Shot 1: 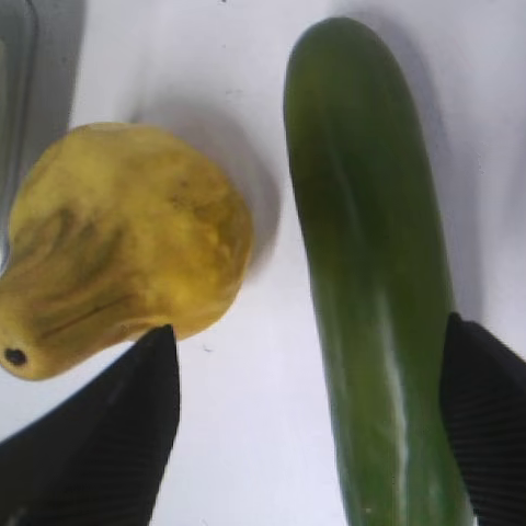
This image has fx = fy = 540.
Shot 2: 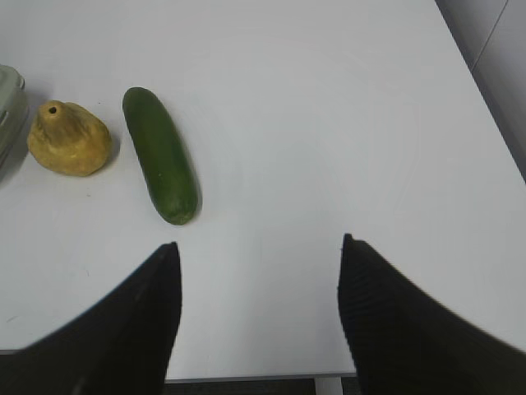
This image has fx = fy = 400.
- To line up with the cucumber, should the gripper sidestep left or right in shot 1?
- right
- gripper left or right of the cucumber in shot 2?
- right
